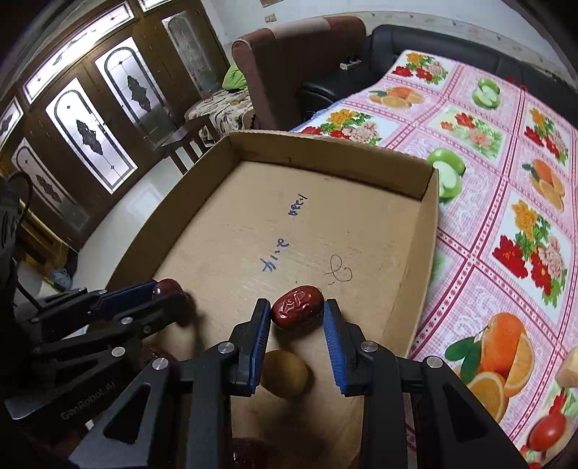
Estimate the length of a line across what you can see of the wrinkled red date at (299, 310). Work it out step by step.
True size ≈ 2.0 cm
Endpoints: (289, 291), (305, 322)
Size in pixels = sqrt((305 - 289)^2 + (322 - 291)^2) = 35 px
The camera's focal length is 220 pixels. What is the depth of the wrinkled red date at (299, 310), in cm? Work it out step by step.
Distance from the camera = focal length * true size / size in pixels = 220 * 2.0 / 35 = 12.6 cm
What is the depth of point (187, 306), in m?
0.135
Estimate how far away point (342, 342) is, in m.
0.083
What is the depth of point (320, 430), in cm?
9.4
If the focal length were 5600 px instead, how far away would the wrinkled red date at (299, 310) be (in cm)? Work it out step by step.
Distance from the camera = focal length * true size / size in pixels = 5600 * 2.0 / 35 = 320.0 cm
